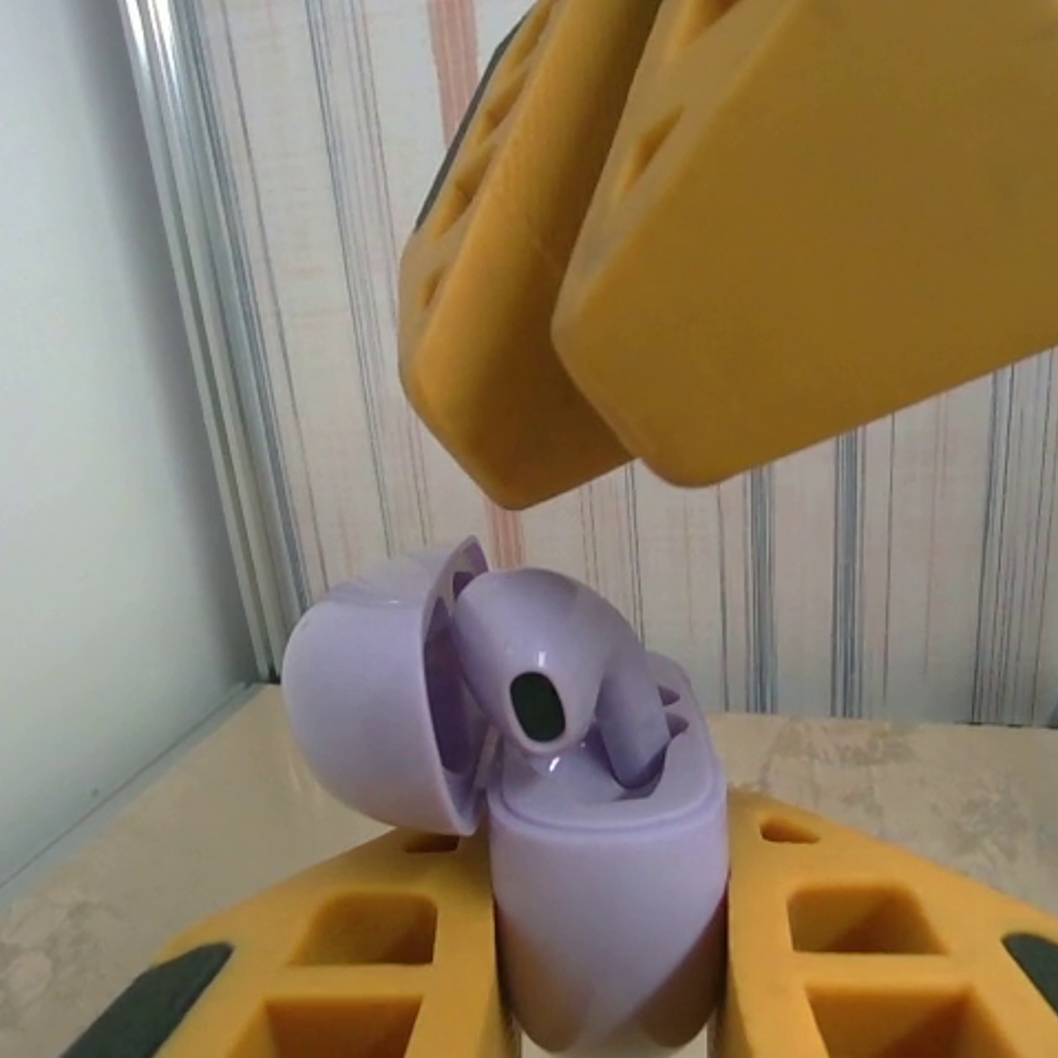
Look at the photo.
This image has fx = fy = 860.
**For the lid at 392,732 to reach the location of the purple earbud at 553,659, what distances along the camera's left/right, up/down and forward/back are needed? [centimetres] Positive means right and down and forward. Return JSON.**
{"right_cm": 1.3, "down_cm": -0.6, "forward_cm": 0.1}

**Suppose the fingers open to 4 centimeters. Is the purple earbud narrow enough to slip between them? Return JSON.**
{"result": true}

